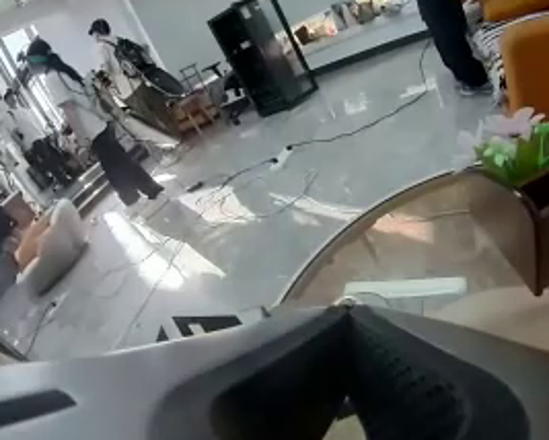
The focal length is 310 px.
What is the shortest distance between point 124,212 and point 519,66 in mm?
3211

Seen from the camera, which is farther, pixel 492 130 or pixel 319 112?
pixel 319 112

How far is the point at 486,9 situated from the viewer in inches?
37.21

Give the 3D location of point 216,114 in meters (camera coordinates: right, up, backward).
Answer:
(-0.787, 1.346, -3.968)

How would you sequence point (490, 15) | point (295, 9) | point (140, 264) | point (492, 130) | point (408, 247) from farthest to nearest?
point (295, 9) → point (140, 264) → point (490, 15) → point (408, 247) → point (492, 130)

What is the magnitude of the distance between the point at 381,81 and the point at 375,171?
1236 mm

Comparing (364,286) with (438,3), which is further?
(438,3)

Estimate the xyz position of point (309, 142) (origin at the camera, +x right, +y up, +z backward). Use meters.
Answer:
(0.216, 0.498, -1.977)

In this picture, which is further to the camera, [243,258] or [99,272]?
[99,272]

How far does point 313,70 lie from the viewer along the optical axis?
128.55 inches

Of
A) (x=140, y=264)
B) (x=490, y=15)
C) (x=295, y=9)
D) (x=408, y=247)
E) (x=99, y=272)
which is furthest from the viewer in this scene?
(x=295, y=9)

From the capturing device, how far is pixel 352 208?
125.2cm

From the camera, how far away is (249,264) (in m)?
1.388

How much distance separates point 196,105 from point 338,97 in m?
2.123

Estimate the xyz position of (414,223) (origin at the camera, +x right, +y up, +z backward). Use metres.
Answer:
(0.224, -0.011, -0.473)

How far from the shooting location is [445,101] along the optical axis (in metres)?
1.446

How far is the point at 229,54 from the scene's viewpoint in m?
2.688

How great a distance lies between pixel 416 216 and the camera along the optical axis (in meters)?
0.470

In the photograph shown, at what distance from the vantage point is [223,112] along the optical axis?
3.525m

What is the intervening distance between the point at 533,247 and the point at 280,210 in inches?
53.47

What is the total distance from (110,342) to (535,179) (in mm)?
1836

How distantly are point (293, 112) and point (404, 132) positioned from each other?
138.6cm

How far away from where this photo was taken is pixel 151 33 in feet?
12.838
